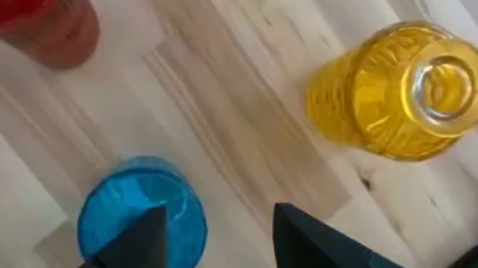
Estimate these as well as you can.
The yellow vase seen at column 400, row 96 sits toward which compass direction, east or west, if this photo was taken with the camera level and looking south? west
Which direction of camera yaw, left or right, would take the yellow vase farther from the middle of the image? left
